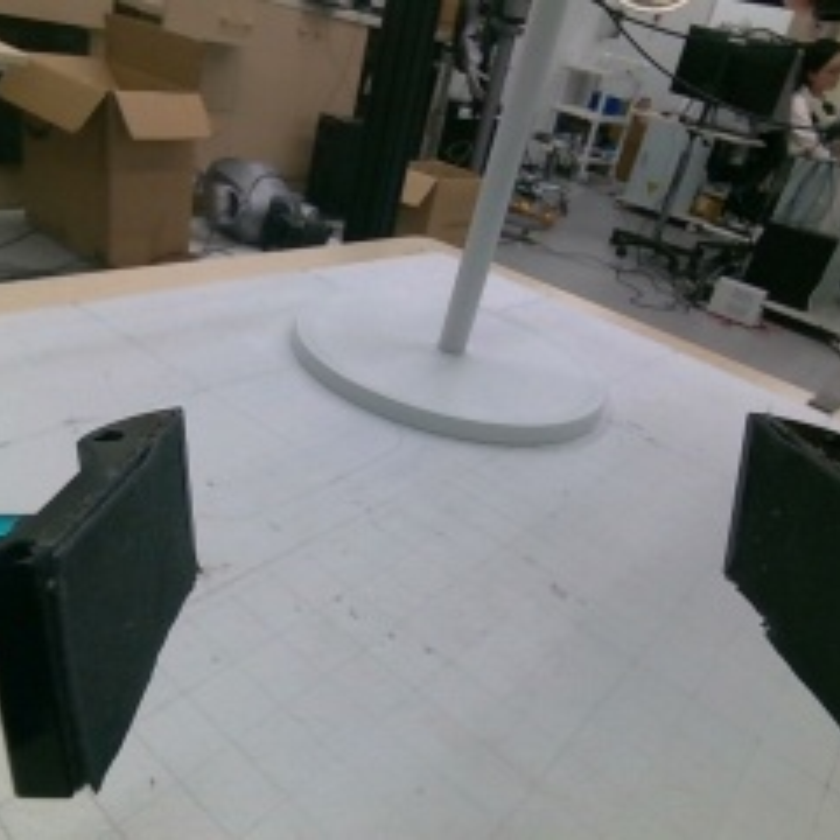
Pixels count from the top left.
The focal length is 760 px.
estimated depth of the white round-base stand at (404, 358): 47.1 cm
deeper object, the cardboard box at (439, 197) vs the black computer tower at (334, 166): The black computer tower
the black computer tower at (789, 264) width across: 29.8 cm
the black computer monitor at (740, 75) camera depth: 327.9 cm
